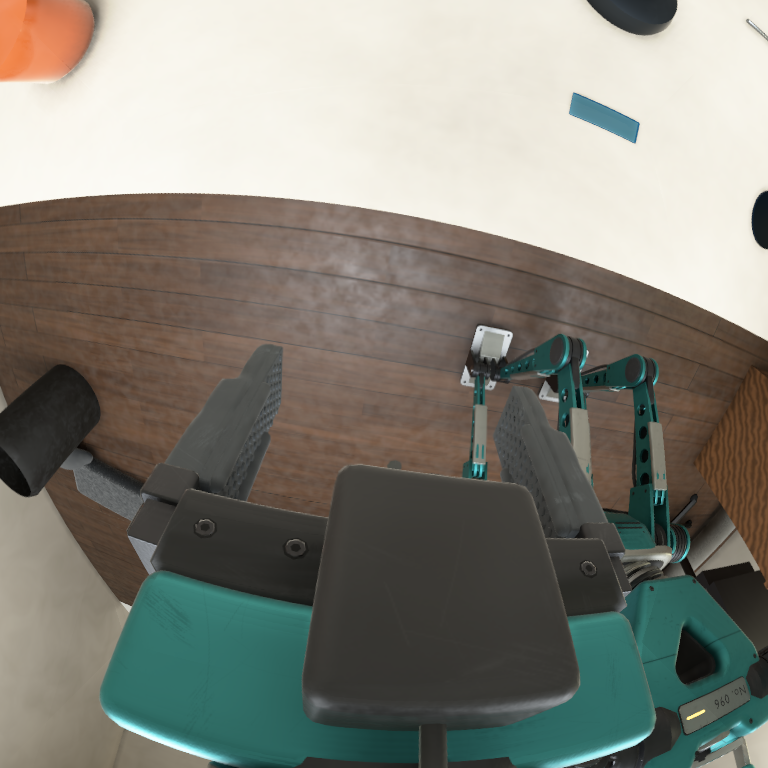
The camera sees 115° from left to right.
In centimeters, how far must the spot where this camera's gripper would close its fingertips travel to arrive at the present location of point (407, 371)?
104.2

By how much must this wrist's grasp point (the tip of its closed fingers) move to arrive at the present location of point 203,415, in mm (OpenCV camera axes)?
(-58, 5, -54)

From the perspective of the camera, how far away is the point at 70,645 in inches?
69.79

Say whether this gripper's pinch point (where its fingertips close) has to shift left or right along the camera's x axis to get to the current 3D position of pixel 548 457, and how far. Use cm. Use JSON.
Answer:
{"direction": "right", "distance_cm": 4.9}

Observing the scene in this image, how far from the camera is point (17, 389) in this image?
4.398 feet

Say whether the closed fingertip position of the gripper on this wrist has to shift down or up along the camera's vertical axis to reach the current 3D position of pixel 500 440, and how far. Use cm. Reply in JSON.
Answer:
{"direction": "down", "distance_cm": 2.0}

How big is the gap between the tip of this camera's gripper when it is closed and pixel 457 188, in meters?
0.212

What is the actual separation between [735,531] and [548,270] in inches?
99.28

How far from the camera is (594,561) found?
6.9 cm

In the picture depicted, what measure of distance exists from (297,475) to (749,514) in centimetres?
188.9

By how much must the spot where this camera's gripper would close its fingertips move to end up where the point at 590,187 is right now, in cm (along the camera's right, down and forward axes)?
(17.5, -17.5, 11.0)

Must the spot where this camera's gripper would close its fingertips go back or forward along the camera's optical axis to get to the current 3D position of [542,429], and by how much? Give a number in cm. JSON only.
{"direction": "back", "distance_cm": 3.1}

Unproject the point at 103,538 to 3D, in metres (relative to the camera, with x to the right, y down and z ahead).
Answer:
(-1.914, 1.054, 1.964)

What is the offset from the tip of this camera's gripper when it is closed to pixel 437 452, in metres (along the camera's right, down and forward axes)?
(0.190, 0.245, 1.208)

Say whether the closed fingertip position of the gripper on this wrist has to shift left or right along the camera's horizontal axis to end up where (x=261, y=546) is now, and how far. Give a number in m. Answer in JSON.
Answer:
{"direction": "left", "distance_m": 0.027}

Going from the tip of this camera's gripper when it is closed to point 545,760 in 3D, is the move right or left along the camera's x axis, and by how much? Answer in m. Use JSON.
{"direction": "right", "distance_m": 0.020}

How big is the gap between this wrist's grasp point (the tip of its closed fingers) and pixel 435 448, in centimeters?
123.3

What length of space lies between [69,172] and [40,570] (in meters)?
2.847

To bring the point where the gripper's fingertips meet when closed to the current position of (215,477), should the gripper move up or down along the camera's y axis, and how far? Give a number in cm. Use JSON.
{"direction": "down", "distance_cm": 1.9}

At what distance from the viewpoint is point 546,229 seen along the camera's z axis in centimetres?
29.2
